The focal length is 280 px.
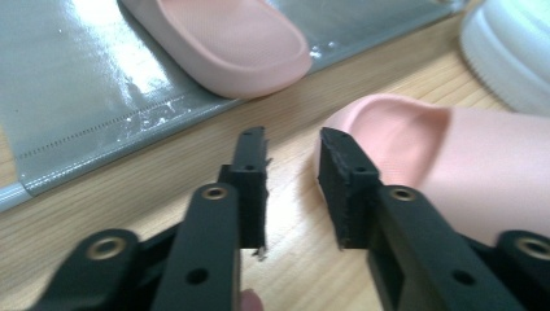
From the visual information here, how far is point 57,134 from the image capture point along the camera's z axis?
175 millimetres

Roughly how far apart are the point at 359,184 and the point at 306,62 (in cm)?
14.4

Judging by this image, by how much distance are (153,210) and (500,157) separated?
17.5 centimetres

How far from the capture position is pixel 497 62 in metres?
0.245

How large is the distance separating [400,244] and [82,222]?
158 millimetres

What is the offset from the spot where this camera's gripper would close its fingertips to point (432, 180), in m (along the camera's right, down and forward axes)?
(0.061, 0.009, 0.015)

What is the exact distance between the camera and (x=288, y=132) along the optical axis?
0.201 m

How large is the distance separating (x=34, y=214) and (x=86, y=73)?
109 millimetres

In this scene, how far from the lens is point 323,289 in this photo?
14.6 cm

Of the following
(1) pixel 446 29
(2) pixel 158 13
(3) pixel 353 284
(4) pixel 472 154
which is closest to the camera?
(4) pixel 472 154

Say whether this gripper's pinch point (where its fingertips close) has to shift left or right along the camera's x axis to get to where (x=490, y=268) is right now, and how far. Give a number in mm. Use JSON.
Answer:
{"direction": "right", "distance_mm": 40}

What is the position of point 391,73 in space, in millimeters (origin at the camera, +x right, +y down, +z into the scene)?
(105, -75, 255)

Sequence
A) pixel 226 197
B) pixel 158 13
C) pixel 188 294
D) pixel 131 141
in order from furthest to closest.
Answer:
pixel 158 13 → pixel 131 141 → pixel 226 197 → pixel 188 294

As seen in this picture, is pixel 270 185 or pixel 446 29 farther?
pixel 446 29

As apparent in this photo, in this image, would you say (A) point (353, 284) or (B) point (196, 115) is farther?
(B) point (196, 115)

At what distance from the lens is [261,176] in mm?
84

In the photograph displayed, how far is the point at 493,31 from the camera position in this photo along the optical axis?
24.7cm

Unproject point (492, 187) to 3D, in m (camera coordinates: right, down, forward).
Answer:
(0.094, 0.014, 0.121)

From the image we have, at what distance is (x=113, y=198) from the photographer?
158 mm

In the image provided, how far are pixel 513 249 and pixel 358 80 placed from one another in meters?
0.201

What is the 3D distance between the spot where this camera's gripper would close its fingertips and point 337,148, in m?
0.020

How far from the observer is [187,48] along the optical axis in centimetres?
19.1

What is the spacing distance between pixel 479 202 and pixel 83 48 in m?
0.280

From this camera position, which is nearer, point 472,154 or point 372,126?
point 472,154

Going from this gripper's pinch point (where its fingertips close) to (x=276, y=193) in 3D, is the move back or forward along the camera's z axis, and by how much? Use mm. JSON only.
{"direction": "forward", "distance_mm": 62}

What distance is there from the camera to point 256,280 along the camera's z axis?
0.144 metres

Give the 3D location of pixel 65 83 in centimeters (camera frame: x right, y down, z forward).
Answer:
(-14.9, -5.1, 19.8)
